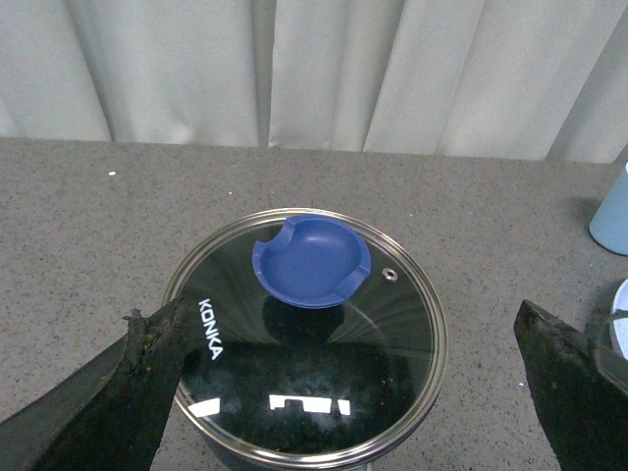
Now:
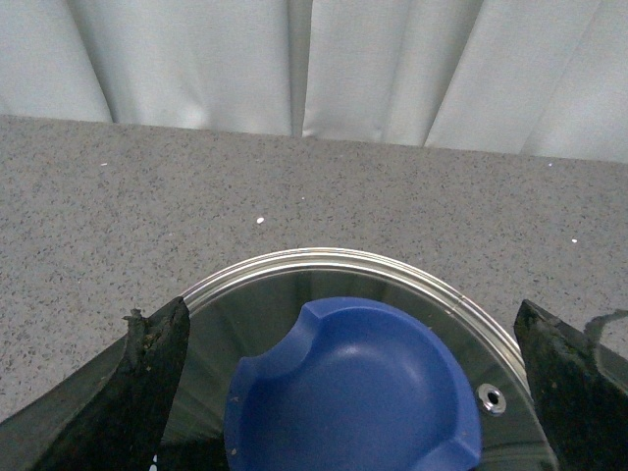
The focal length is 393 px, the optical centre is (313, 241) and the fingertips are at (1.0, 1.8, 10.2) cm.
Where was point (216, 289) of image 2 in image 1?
[221, 238]
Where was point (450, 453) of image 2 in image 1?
[357, 272]
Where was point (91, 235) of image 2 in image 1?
[112, 224]
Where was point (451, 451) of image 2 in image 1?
[357, 271]
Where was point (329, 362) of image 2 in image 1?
[300, 244]
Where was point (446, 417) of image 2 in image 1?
[356, 260]
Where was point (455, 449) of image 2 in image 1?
[359, 270]
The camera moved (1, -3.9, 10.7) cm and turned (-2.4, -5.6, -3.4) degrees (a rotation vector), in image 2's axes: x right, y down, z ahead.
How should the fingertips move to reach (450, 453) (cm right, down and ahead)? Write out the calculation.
Same point in image 1: (357, 272)
Lens distortion: small
Without the rotation = (357, 272) rotated by (2.4, 5.6, 3.4) degrees = (395, 260)
Disparity in y = 260 - 453 = -193 px
Pixels from centre = 260 - 241 = 19 px
Depth = (focal length · move down - pixels from centre · move ahead) / disparity = (393 · (-3.9) - 19 · 10.7) / (-193) = (-1532.7 - 203.3) / (-193) = -1736 / (-193) = 9.0 cm
Right of the camera = (x - centre x) · depth / focal length = (450 - 313) · 9.0 / 393 = 3.1 cm
Down from the camera = (y - centre y) · depth / focal length = (453 - 241) · 9.0 / 393 = 4.9 cm
From the fingertips = (right, down, depth) - fingertips = (3.1, 4.9, 9.0) - (1.0, 1.8, 10.2) = (2.1, 3.1, -1.2) cm
Is that point where the fingertips would close? no
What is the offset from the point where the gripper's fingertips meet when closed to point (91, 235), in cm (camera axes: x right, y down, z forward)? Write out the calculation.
Same point in image 1: (112, 224)
Lens distortion: small
Without the rotation = (112, 224) rotated by (2.4, 5.6, 3.4) degrees = (159, 198)
Disparity in x = 159 - 91 = 68 px
Pixels from centre = 159 - 313 = -154 px
Depth = (focal length · move right - pixels from centre · move ahead) / disparity = (393 · 1 - (-154) · 10.7) / 68 = (393 - (-1647.8)) / 68 = 2040.8 / 68 = 30.0 cm
Right of the camera ≈ -17.1 cm
Down from the camera ≈ -0.5 cm
From the fingertips = (right, down, depth) - fingertips = (-17.1, -0.5, 30.0) - (1.0, 1.8, 10.2) = (-18.1, -2.3, 19.8) cm
Is that point where the fingertips would close? no
